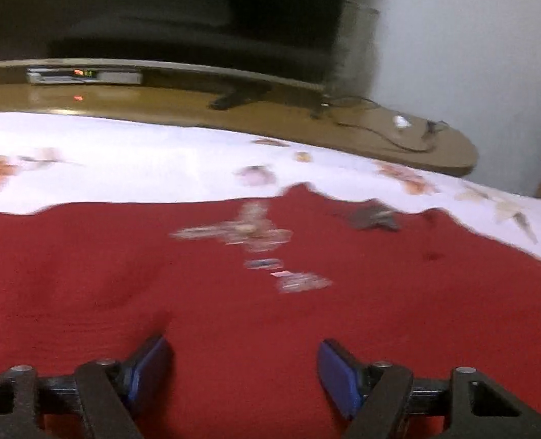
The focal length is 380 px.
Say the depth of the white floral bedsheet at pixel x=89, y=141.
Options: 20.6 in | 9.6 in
9.6 in
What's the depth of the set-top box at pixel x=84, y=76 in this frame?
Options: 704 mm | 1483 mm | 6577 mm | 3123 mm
704 mm
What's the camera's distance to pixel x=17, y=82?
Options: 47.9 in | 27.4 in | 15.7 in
27.4 in
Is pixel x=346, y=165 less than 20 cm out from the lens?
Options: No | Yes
No
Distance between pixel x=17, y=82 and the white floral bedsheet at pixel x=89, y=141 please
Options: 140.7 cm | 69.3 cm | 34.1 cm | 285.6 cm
69.3 cm
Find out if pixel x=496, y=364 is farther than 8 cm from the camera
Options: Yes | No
Yes
